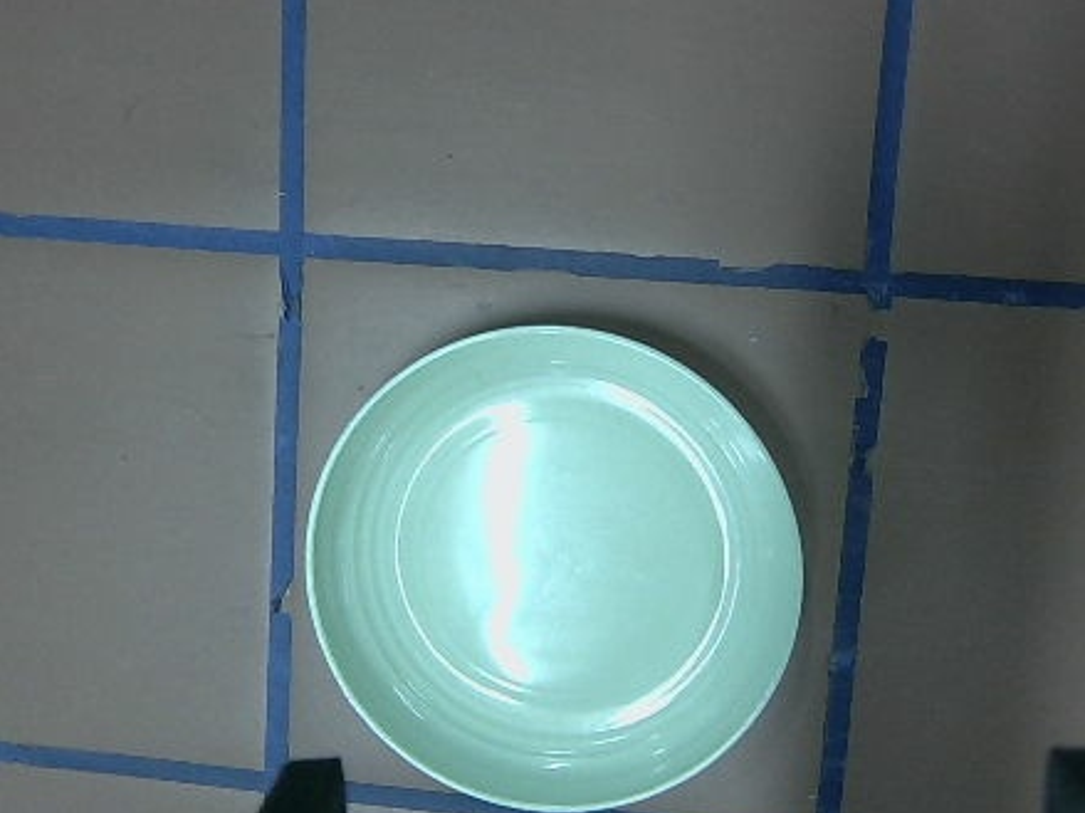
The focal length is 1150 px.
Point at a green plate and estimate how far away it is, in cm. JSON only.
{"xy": [552, 567], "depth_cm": 48.8}
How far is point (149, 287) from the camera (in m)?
0.49
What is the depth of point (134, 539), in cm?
50.9
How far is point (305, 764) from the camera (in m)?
0.15
